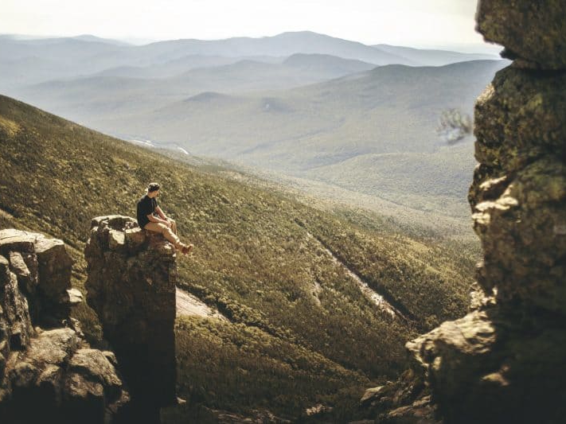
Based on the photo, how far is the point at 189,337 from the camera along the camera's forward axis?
35.2 m

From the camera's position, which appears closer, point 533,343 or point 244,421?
point 533,343

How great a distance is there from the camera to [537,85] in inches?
705

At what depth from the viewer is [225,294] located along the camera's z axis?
4797 cm

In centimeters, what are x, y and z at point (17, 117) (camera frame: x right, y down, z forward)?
(-4093, -1462, 7384)

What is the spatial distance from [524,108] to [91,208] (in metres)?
47.5

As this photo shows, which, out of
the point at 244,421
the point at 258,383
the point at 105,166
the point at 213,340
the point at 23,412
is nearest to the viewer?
the point at 23,412

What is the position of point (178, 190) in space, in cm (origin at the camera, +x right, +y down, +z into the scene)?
(-1582, -325, 7197)

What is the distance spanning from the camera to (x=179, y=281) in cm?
4664

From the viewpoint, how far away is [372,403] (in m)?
25.5

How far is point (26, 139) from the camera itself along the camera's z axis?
6130cm

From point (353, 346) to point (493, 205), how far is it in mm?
33587

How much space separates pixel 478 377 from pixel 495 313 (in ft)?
9.15

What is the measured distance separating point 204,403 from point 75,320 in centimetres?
786

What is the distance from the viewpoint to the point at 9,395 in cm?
1551

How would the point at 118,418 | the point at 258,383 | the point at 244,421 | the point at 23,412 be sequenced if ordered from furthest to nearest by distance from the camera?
the point at 258,383 > the point at 244,421 > the point at 118,418 > the point at 23,412

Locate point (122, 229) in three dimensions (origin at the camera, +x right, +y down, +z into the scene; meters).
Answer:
(-7.89, 0.86, 23.36)

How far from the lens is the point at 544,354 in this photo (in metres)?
16.0

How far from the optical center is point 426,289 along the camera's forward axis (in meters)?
71.4

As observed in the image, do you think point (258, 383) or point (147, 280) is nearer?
point (147, 280)

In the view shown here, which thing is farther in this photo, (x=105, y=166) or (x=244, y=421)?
(x=105, y=166)

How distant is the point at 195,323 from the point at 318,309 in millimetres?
19353

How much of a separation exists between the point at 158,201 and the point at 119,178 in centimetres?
645
